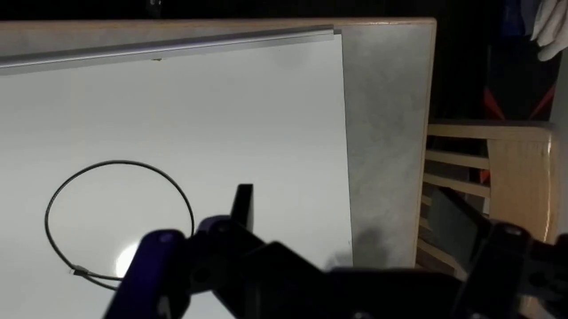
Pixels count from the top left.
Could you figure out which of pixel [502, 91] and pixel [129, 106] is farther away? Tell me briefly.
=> Probably pixel [502, 91].
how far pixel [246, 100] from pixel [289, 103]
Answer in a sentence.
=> I get 7 cm.
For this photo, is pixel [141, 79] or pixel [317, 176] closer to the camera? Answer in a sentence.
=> Pixel [141, 79] is the nearer one.
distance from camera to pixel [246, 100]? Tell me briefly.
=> Looks like 52 cm.
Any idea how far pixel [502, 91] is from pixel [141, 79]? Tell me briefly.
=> Around 111 cm, point to point.
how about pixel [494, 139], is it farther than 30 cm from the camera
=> yes
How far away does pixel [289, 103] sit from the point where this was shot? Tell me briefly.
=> Depth: 54 cm.
